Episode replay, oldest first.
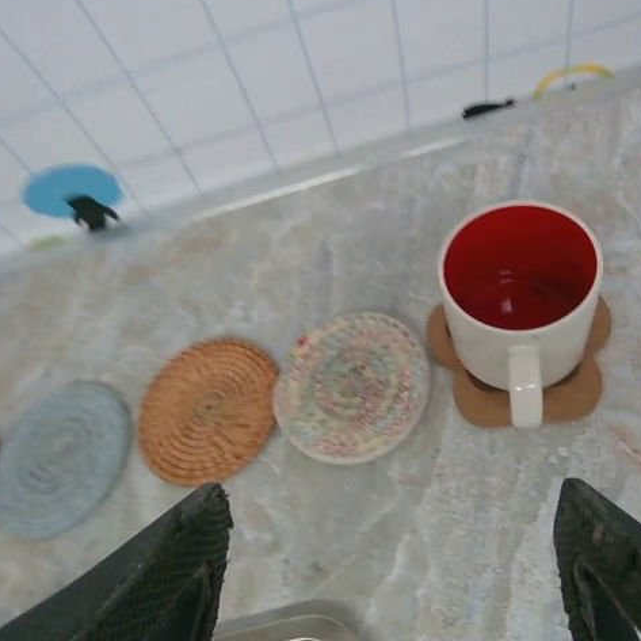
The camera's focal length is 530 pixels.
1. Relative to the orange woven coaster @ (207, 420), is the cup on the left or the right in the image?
Right.
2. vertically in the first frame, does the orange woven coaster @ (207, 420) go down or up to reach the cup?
Up.
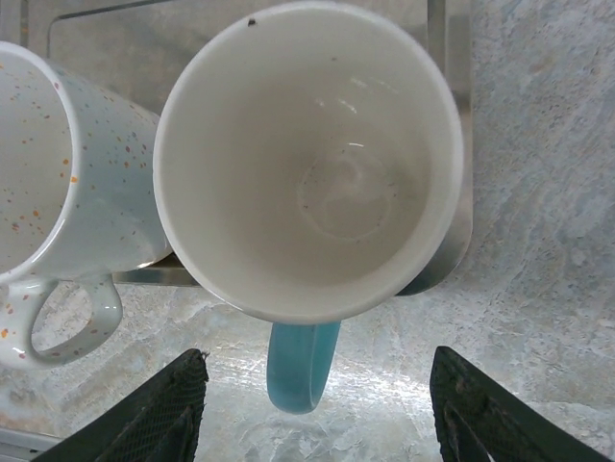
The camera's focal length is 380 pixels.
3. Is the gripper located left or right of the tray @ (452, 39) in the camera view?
Left.
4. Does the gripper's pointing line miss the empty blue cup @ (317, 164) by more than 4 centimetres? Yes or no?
No.
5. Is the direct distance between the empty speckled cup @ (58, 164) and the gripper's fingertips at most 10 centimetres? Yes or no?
No.
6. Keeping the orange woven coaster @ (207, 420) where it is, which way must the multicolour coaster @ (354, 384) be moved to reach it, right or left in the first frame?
Left.
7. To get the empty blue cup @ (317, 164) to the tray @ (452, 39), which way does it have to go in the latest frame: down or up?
Up.
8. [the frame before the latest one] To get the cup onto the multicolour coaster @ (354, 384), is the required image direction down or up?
Down.
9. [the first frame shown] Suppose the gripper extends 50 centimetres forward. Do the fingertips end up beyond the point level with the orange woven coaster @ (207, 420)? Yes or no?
Yes.
